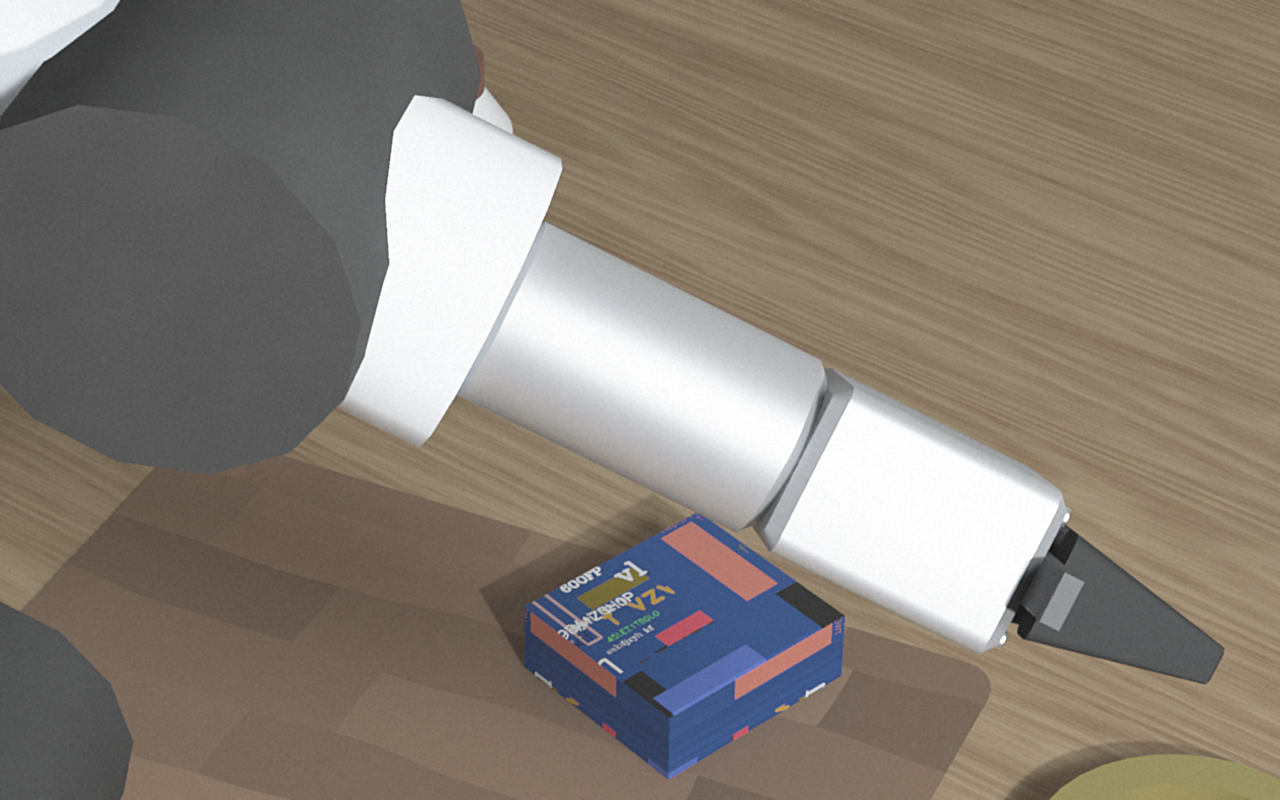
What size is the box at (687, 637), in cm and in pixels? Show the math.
True size ≈ 8.6 cm
Edge pixels: (575, 705), (789, 577)
Size in pixels = √((789 - 575)² + (705 - 577)²) = 249 px
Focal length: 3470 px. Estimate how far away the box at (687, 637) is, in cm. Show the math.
Distance from the camera = focal length × true size / size in pixels = 3470 × 8.6 / 249 = 119.8 cm
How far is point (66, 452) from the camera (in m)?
1.287
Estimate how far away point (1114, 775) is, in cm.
111.7
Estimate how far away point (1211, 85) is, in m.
1.502
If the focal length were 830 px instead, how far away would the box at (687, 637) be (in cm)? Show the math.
Distance from the camera = focal length × true size / size in pixels = 830 × 8.6 / 249 = 28.7 cm
